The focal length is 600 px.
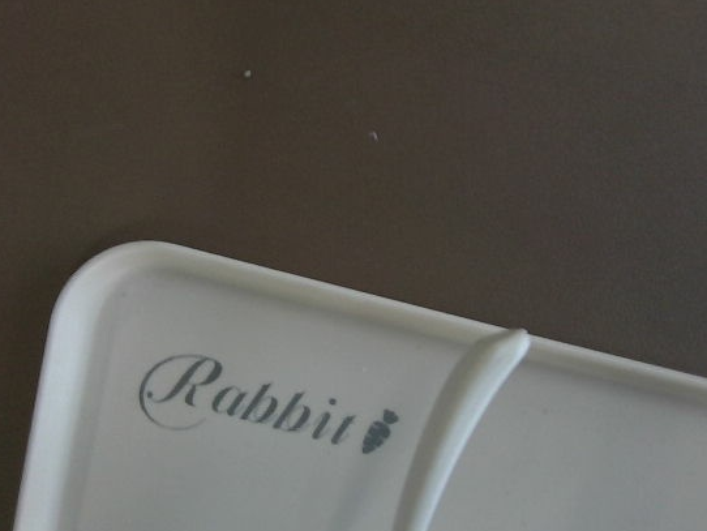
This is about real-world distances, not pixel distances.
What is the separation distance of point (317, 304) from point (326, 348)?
0.015 m

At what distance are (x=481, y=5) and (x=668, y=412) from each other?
14.1 centimetres

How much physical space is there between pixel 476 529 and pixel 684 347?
0.290 feet

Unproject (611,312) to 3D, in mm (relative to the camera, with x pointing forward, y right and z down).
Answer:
(193, 82, 15)

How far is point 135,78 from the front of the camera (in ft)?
0.661

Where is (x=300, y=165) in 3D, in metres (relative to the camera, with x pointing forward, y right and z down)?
(0.199, -0.017, -0.033)

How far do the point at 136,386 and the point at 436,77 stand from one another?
14.3 cm

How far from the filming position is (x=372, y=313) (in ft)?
0.635

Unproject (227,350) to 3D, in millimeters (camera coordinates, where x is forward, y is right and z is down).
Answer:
(201, -42, 28)

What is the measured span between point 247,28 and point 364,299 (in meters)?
0.097

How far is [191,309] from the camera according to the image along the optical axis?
0.201m

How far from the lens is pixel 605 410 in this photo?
0.631 ft

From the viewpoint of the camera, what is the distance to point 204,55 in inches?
7.86

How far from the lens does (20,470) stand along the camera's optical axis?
21.1 cm

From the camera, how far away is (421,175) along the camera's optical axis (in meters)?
0.196

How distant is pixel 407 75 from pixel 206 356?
11.4 centimetres

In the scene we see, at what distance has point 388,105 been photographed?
196 millimetres

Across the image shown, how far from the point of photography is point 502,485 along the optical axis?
0.196 meters
